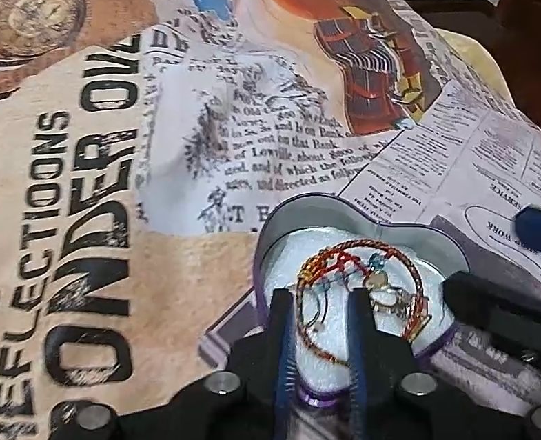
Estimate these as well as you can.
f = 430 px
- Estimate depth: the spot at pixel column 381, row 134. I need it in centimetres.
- Approximately 28.8 centimetres
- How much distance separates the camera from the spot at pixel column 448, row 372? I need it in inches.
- Approximately 6.9 inches
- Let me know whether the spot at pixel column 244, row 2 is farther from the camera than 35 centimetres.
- Yes
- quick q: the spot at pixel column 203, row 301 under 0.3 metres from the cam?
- Yes
